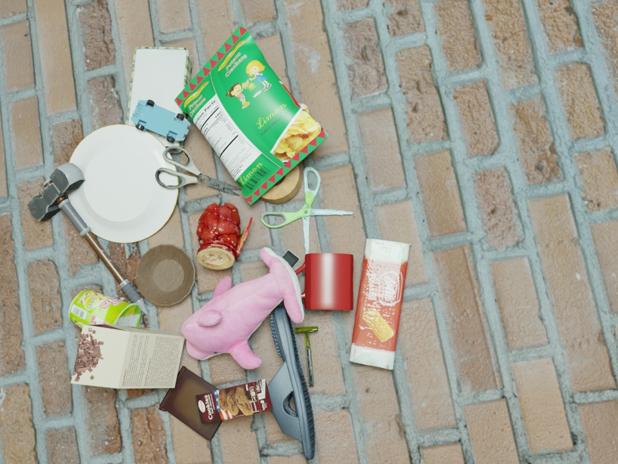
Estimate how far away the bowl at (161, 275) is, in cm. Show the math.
Edges: (164, 244), (165, 306)
True size parallel to the image plane ≈ 11.8 cm
Size in pixels = sqrt((165 - 164)^2 + (306 - 244)^2) = 62 px
Focal length ≈ 590 px
Depth = focal length * true size / size in pixels = 590 * 11.8 / 62 = 112.3 cm
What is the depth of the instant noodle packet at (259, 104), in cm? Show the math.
Edges: (206, 62), (289, 171)
True size parallel to the image plane ≈ 24.4 cm
Size in pixels = sqrt((289 - 206)^2 + (171 - 62)^2) = 137 px
Depth = focal length * true size / size in pixels = 590 * 24.4 / 137 = 105.1 cm
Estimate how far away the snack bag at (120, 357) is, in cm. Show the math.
Edges: (77, 352), (180, 364)
True size parallel to the image plane ≈ 18.0 cm
Size in pixels = sqrt((180 - 77)^2 + (364 - 352)^2) = 104 px
Depth = focal length * true size / size in pixels = 590 * 18.0 / 104 = 102.1 cm
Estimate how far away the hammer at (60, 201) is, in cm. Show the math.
Edges: (71, 163), (144, 314)
True size parallel to the image plane ≈ 32.3 cm
Size in pixels = sqrt((144 - 71)^2 + (314 - 163)^2) = 168 px
Depth = focal length * true size / size in pixels = 590 * 32.3 / 168 = 113.4 cm
